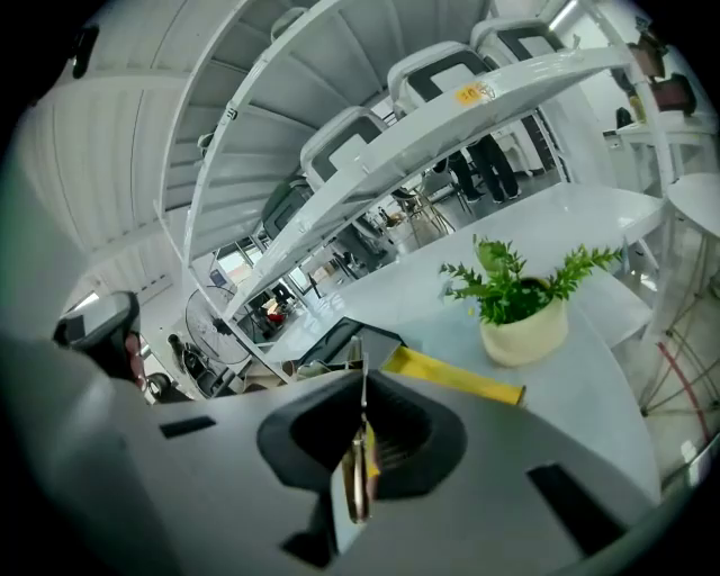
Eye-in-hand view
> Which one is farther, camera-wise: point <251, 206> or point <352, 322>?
point <251, 206>
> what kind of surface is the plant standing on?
A glossy white tabletop or shelf
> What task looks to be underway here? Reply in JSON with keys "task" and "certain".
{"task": "moving the gripper over a white surface with items on it, exact goal unclear", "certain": false}
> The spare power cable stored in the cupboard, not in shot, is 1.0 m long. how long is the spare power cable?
The spare power cable is 1.0 m long.
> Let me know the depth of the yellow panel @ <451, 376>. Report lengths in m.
0.217
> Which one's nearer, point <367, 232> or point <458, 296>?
point <458, 296>
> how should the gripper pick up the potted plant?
By the pot, gently, keeping it upright
